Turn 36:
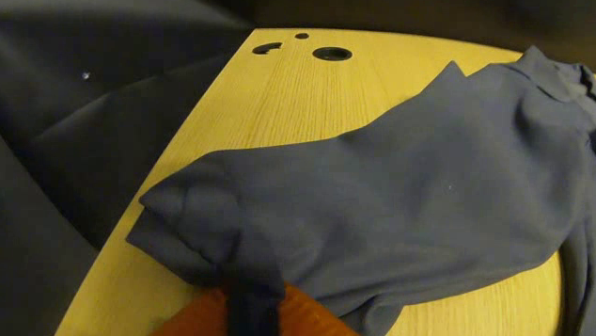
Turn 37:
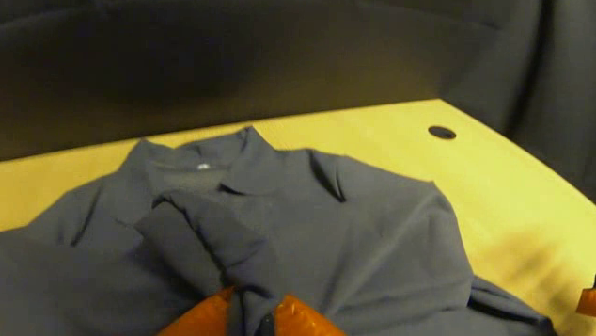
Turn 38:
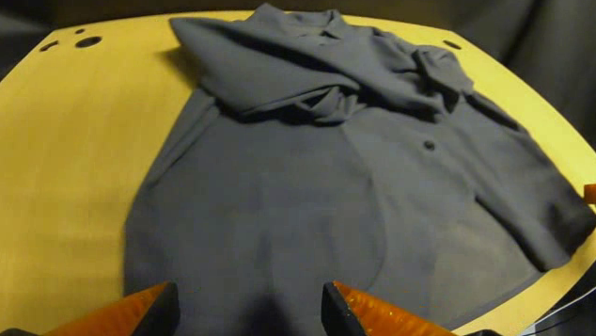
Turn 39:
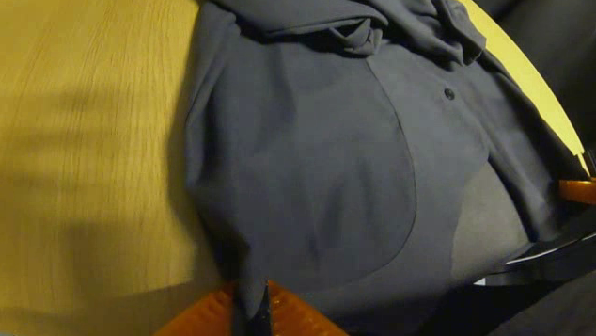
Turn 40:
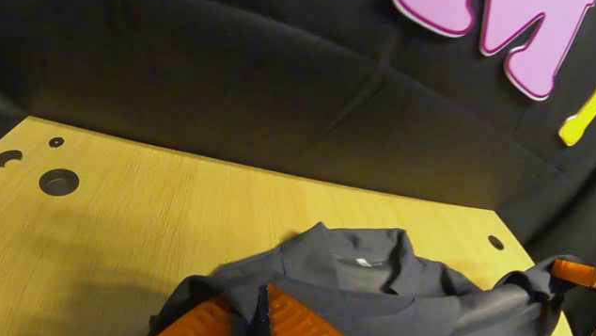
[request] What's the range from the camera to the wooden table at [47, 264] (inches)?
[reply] 8.2
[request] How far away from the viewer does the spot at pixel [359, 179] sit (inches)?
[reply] 19.5
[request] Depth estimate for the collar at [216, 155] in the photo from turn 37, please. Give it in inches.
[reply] 15.0
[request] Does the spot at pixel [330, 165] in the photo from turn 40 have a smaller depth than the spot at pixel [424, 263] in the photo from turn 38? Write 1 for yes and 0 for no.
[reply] 0
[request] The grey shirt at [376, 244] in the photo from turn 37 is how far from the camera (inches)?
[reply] 10.7
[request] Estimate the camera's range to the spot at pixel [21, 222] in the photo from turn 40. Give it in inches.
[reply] 8.8
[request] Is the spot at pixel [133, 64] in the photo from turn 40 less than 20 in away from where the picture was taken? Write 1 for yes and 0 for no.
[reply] 1
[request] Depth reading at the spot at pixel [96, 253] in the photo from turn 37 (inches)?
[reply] 9.0
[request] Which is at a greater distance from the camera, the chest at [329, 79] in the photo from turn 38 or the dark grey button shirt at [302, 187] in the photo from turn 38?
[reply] chest
